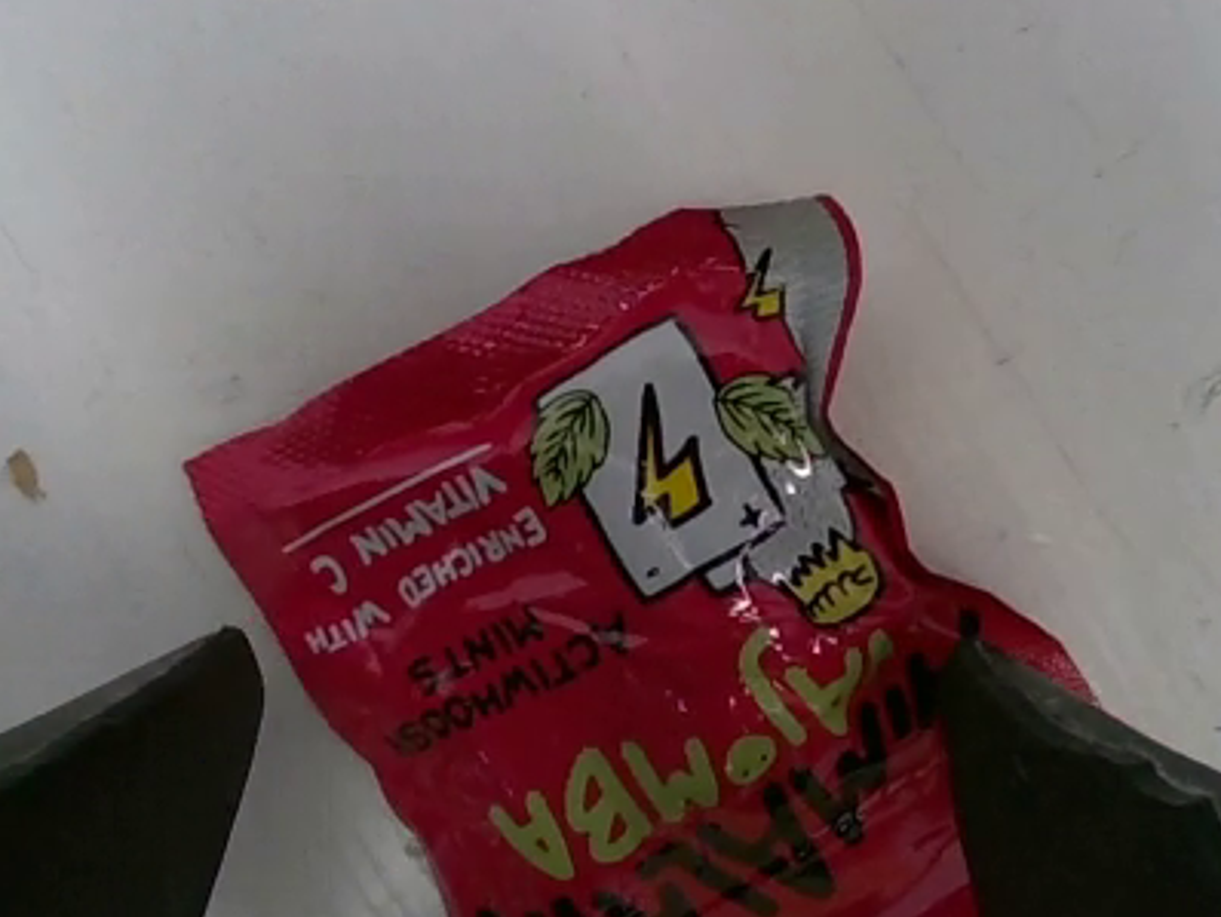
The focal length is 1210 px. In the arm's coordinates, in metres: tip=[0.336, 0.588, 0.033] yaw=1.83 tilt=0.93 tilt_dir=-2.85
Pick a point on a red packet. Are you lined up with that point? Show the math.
Red packet: at (575, 562)
Spot straight below the gripper: (597, 670)
Error right in the image ≈ -0.001 m
Error up in the image ≈ 0.014 m
Image right, in the arm's axes = (cos(yaw), sin(yaw)) = (cos(1.83), sin(1.83)) = (-0.256, 0.967)
Image up, in the arm's axes = (-sin(yaw), cos(yaw)) = (-0.967, -0.256)
Move = error right × image right + error up × image up = -0.001 × (-0.256, 0.967) + 0.014 × (-0.967, -0.256) = (-0.013, -0.005) m
Goal = tip + move = (0.336, 0.588) + (-0.013, -0.005) = (0.323, 0.583) m
Distance to move = √((-0.013)² + (-0.005)²) = 0.014 m
Lined up (within 0.02 m)? 0.014 < 0.02, so yes
